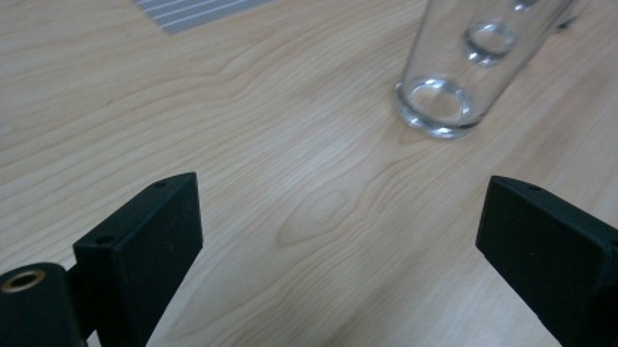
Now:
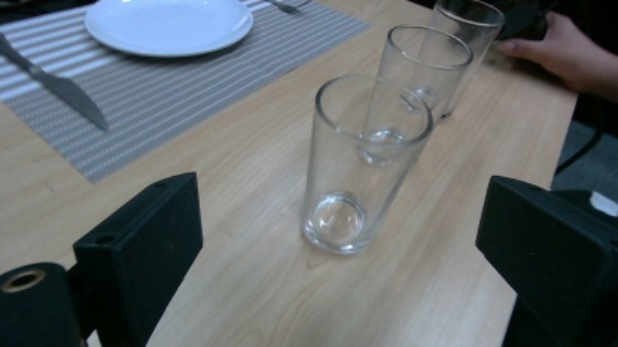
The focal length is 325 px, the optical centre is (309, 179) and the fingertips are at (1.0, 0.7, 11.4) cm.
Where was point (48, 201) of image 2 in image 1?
[125, 43]
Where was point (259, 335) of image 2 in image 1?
[344, 197]
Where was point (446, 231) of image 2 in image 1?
[563, 136]
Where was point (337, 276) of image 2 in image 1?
[434, 156]
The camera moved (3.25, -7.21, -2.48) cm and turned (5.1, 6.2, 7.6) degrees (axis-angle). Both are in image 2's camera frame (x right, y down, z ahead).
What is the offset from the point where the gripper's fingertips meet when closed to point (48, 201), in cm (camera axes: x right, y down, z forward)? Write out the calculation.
Same point in image 1: (125, 43)
Lens distortion: small
Without the rotation = (125, 43) rotated by (-5.1, -6.2, -7.6) degrees = (66, 96)
Disparity in y = 96 - 201 = -105 px
Pixels from centre = 96 - 179 = -83 px
Depth = (focal length * move down - pixels from centre * move ahead) / disparity = (325 * (-7.21) - (-83) * (-2.48)) / (-105) = (-2343.25 - 205.84) / (-105) = -2549.09 / (-105) = 24.3 cm
Right of the camera ~ -19.8 cm
Down from the camera ~ 1.7 cm
Offset = (right, down, depth) - fingertips = (-19.8, 1.7, 24.3) - (1.0, 0.7, 11.4) = (-20.8, 1.0, 12.9) cm
Between the fingers? no
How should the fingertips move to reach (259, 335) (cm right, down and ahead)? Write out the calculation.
Same point in image 1: (344, 197)
Lens distortion: small
Without the rotation = (344, 197) rotated by (-5.1, -6.2, -7.6) degrees = (313, 223)
Disparity in y = 223 - 335 = -112 px
Pixels from centre = 223 - 179 = 44 px
Depth = (focal length * move down - pixels from centre * move ahead) / disparity = (325 * (-7.21) - 44 * (-2.48)) / (-112) = (-2343.25 - (-109.12)) / (-112) = -2234.13 / (-112) = 19.9 cm
Right of the camera ~ -3.1 cm
Down from the camera ~ 9.7 cm
Offset = (right, down, depth) - fingertips = (-3.1, 9.7, 19.9) - (1.0, 0.7, 11.4) = (-4.1, 9.0, 8.5) cm
Between the fingers? no
